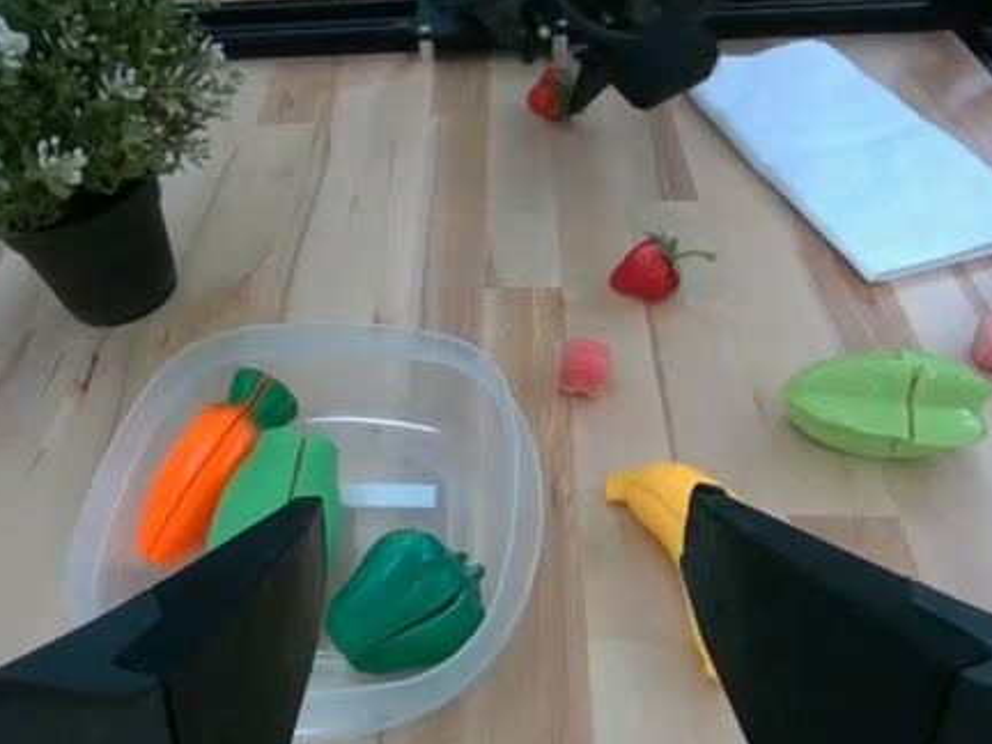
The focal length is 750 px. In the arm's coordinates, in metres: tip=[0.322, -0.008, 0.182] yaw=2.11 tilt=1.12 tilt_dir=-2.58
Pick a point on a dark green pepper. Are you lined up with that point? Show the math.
Dark green pepper: pixel (405, 614)
Where the gripper would land if lowered vertically: below the image
Offset right in the image: about -0.026 m
Offset up in the image: about 0.062 m
Image right, in the arm's axes = (cos(yaw), sin(yaw)) = (cos(2.11), sin(2.11)) = (-0.513, 0.858)
Image up, in the arm's axes = (-sin(yaw), cos(yaw)) = (-0.858, -0.513)
Move = offset right * image right + offset up * image up = -0.026 * (-0.513, 0.858) + 0.062 * (-0.858, -0.513) = (-0.040, -0.054) m
New position = tip + move = (0.322, -0.008) + (-0.040, -0.054) = (0.282, -0.062) m
Length of the move = sqrt((-0.040)^2 + (-0.054)^2) = 0.067 m
Lined up (within 0.02 m)? 0.067 >= 0.02, so no
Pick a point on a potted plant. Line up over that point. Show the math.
Potted plant: pixel (21, 90)
Where the gripper would land if lowered vertically: below the image
Offset right in the image: about -0.175 m
Offset up in the image: about 0.232 m
Image right, in the arm's axes = (cos(yaw), sin(yaw)) = (cos(2.11), sin(2.11)) = (-0.513, 0.858)
Image up, in the arm's axes = (-sin(yaw), cos(yaw)) = (-0.858, -0.513)
Move = offset right * image right + offset up * image up = -0.175 * (-0.513, 0.858) + 0.232 * (-0.858, -0.513) = (-0.109, -0.269) m
New position = tip + move = (0.322, -0.008) + (-0.109, -0.269) = (0.213, -0.277) m
Length of the move = sqrt((-0.109)^2 + (-0.269)^2) = 0.290 m
Lined up to begin with (within 0.02 m)? 0.290 >= 0.02, so no
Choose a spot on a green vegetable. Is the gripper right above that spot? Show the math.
Green vegetable: pixel (889, 407)
Where the gripper would land if lowered vertically: below the image
Offset right in the image: about 0.176 m
Offset up in the image: about 0.150 m
Image right, in the arm's axes = (cos(yaw), sin(yaw)) = (cos(2.11), sin(2.11)) = (-0.513, 0.858)
Image up, in the arm's axes = (-sin(yaw), cos(yaw)) = (-0.858, -0.513)
Move = offset right * image right + offset up * image up = 0.176 * (-0.513, 0.858) + 0.150 * (-0.858, -0.513) = (-0.219, 0.074) m
New position = tip + move = (0.322, -0.008) + (-0.219, 0.074) = (0.103, 0.066) m
Length of the move = sqrt((-0.219)^2 + 0.074^2) = 0.231 m
Lined up (within 0.02 m)? 0.231 >= 0.02, so no
